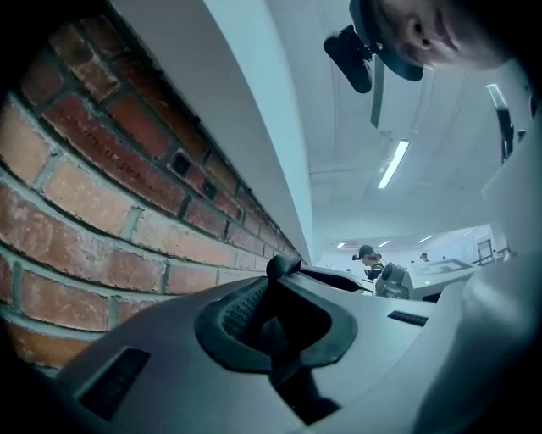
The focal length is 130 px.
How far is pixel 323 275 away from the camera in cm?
14.5

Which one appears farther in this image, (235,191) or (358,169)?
(358,169)

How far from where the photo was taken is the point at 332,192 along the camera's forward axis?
105.60 inches

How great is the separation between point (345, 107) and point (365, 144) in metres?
0.740

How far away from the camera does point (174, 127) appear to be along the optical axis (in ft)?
0.508

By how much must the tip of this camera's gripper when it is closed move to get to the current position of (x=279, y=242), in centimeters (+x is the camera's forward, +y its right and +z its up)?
(58.6, 3.5, -9.3)

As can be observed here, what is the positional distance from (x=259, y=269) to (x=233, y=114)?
1.504ft

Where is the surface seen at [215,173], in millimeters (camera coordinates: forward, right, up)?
(258, -121, 94)

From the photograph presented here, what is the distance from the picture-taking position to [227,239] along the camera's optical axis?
29.3 centimetres

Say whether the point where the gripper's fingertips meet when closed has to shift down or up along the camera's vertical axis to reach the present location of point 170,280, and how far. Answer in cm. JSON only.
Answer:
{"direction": "down", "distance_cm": 4.4}

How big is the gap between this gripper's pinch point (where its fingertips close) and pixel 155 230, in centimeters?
17.3

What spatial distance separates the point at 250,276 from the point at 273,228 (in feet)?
0.919

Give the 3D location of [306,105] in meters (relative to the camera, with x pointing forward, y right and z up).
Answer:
(1.318, 0.448, 1.431)

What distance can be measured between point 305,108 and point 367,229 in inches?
122.71

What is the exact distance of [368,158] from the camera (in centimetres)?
185.5

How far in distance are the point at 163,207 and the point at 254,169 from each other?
0.592 feet

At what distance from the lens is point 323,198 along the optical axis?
9.733 ft

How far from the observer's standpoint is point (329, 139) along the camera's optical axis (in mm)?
1732

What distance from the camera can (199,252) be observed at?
21.3cm

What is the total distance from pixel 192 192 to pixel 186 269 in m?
0.132

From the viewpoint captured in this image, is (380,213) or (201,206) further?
(380,213)

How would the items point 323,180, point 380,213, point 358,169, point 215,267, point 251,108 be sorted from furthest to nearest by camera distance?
1. point 380,213
2. point 323,180
3. point 358,169
4. point 215,267
5. point 251,108

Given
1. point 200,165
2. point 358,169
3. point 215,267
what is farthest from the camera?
point 358,169

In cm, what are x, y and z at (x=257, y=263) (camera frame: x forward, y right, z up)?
(43.5, -5.0, -16.5)

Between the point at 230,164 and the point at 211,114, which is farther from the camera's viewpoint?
the point at 230,164

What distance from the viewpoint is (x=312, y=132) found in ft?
5.486

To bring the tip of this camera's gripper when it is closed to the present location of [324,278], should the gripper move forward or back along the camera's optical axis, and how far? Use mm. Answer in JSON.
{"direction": "forward", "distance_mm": 34}
